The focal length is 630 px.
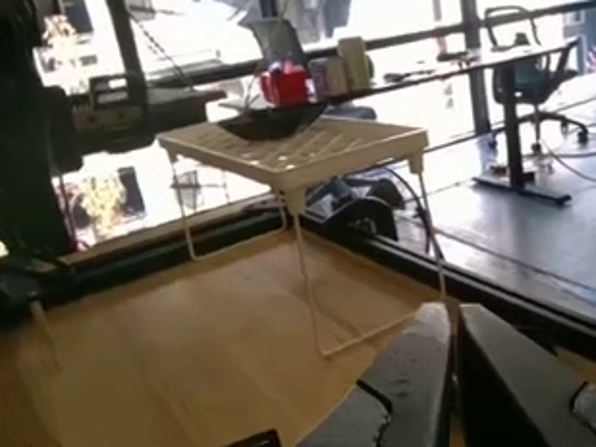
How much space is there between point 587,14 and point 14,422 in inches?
184.83

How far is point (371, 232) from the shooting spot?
70.6 cm

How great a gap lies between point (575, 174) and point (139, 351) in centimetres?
354.7

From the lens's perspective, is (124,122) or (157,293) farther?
(157,293)

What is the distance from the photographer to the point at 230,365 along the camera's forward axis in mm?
520

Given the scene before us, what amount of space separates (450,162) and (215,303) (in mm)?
3280

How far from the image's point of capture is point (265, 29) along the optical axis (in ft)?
9.44

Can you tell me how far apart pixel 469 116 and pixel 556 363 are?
3.89 m

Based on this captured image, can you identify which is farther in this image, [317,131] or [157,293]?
[157,293]

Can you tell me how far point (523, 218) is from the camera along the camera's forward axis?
3.09m

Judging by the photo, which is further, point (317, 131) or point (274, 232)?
point (274, 232)

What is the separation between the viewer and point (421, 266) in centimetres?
58.8

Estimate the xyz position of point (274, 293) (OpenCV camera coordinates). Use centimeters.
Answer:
(-2.0, 7.0, 63.7)

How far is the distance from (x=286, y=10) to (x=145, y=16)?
0.73 m

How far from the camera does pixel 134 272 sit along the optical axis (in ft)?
2.51

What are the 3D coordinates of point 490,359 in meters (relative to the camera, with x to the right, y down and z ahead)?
(0.025, 0.018, 0.079)

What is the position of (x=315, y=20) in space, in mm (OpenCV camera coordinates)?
(107, -1126, 3488)

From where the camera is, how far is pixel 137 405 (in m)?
0.49

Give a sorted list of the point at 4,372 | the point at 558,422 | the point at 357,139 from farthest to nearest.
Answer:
the point at 4,372, the point at 357,139, the point at 558,422

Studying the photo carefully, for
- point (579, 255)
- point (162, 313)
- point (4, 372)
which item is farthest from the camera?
point (579, 255)

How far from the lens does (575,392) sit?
0.222ft

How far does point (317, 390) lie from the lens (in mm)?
457

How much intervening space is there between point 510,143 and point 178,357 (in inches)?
127.04
